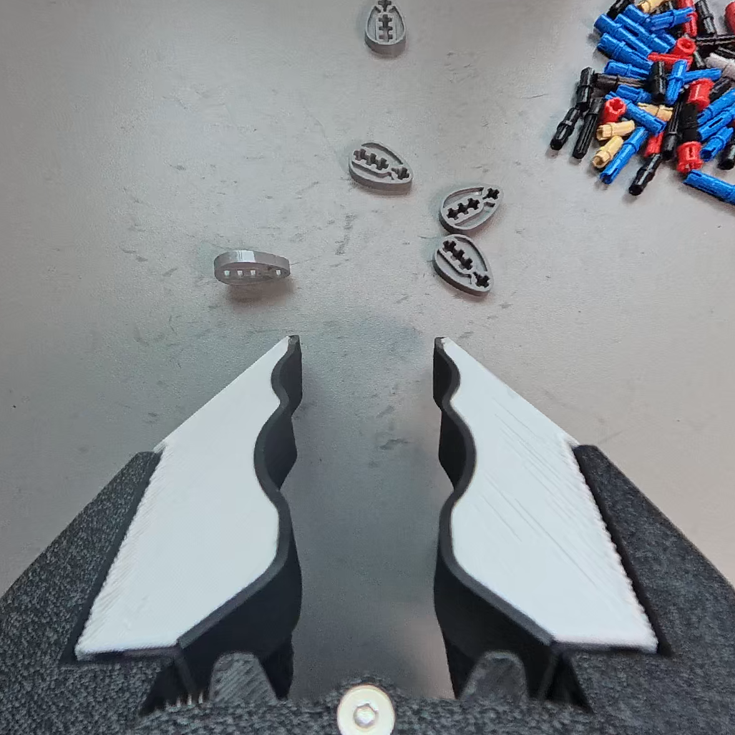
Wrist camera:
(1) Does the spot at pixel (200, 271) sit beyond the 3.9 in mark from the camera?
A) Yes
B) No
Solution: A) Yes
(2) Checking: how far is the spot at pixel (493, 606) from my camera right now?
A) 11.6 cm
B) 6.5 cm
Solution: B) 6.5 cm
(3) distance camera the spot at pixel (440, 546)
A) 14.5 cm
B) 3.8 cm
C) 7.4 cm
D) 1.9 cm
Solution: C) 7.4 cm
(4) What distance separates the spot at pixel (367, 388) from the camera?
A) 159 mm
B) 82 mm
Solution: A) 159 mm
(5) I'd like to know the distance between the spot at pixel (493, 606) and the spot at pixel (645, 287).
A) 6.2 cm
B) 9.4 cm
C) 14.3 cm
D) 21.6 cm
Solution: C) 14.3 cm
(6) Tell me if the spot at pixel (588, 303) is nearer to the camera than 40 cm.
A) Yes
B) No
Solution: A) Yes
